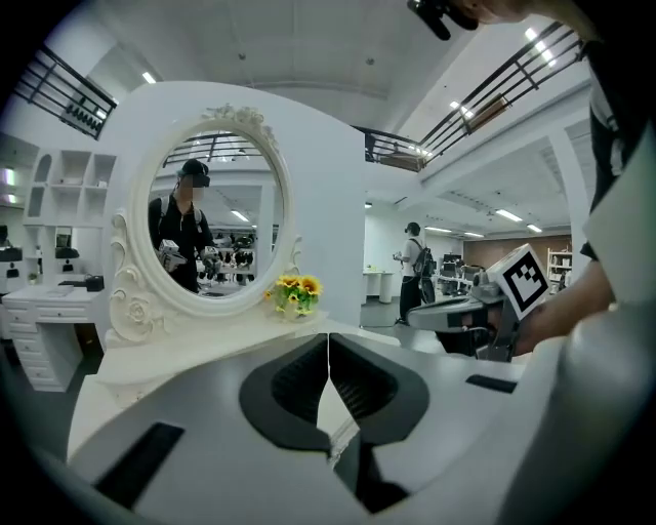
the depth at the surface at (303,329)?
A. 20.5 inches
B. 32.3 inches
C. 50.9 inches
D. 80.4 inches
A
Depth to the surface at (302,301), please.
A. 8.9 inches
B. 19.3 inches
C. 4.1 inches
B
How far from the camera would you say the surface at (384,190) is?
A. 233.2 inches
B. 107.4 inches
B
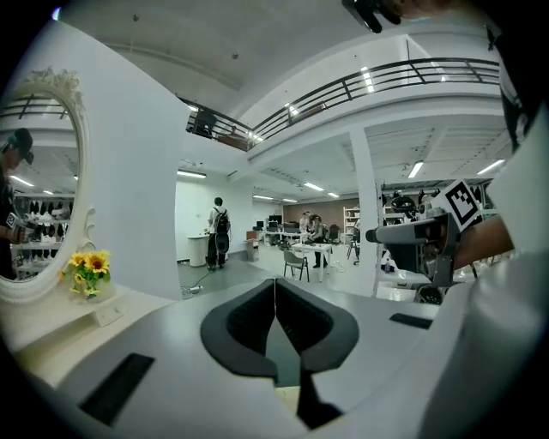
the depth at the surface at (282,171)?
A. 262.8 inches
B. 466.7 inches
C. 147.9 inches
C
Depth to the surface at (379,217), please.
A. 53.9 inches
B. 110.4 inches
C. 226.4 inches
A
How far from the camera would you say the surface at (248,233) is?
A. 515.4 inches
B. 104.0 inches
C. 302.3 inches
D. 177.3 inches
D
